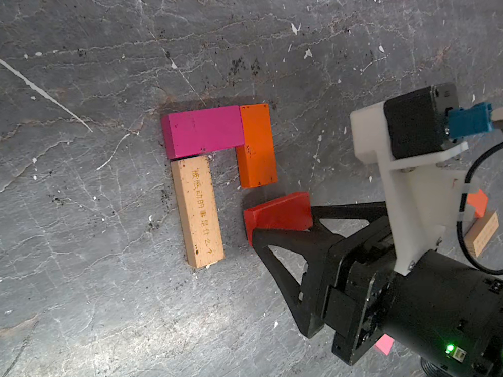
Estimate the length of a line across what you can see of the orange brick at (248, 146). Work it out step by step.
True span ≈ 3.2 cm
Edge pixels: (235, 148), (273, 143)
Span in pixels = √((273 − 235)² + (148 − 143)²) = 38 px
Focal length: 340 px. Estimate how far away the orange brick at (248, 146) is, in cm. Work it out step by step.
Distance from the camera = focal length × true span / span in pixels = 340 × 3.2 / 38 = 28.6 cm
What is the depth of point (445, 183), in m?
0.188
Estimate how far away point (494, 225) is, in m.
0.485
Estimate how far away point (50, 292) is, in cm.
21.3
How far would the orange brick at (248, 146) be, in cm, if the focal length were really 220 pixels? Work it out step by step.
Distance from the camera = focal length × true span / span in pixels = 220 × 3.2 / 38 = 18.5 cm
